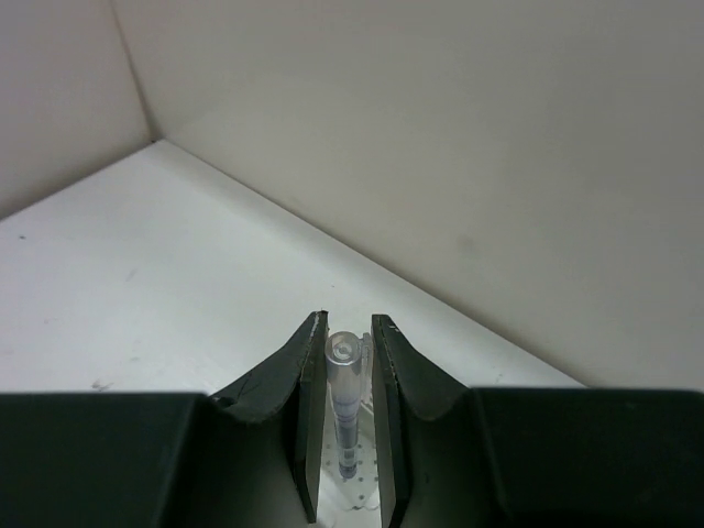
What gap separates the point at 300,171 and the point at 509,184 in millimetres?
242

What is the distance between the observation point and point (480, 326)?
17.95 inches

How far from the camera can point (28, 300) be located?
0.446 metres

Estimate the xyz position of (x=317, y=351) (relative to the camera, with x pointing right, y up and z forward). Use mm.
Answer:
(-8, -22, 107)

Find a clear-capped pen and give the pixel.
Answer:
[344, 385]

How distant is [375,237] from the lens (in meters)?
0.483

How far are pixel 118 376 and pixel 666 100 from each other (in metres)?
0.465

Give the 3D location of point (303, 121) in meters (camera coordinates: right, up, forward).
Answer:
(-0.046, 0.144, 0.442)

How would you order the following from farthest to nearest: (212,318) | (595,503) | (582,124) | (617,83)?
(212,318)
(582,124)
(617,83)
(595,503)

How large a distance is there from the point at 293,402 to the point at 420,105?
317mm

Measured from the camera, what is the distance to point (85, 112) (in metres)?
0.552

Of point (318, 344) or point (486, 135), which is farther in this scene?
point (486, 135)

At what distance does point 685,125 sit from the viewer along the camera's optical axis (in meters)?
0.245

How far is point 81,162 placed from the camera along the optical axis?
58.3 cm

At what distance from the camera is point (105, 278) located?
1.542 ft

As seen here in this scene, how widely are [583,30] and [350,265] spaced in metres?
0.319

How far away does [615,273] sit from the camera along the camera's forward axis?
1.079 feet

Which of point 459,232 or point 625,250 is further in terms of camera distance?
point 459,232
